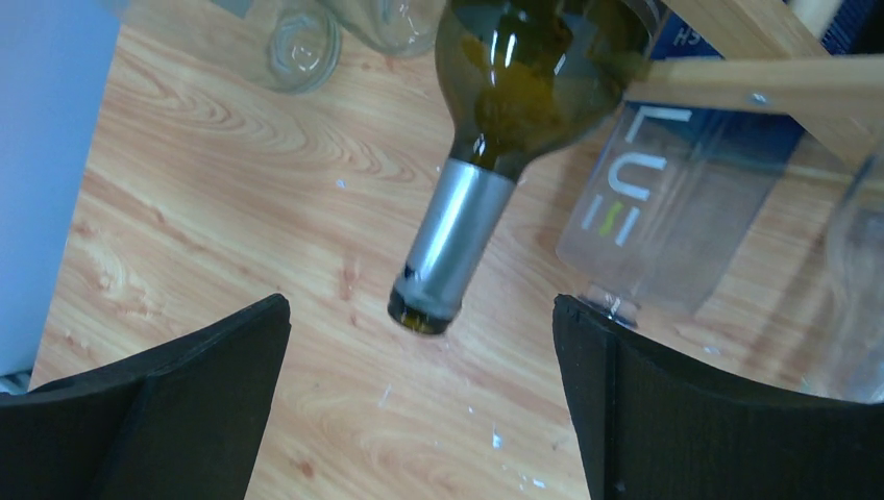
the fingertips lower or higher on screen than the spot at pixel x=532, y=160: lower
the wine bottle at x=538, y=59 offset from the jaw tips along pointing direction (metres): 0.06
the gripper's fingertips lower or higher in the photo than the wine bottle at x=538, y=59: lower
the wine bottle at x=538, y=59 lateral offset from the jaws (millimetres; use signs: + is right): 39
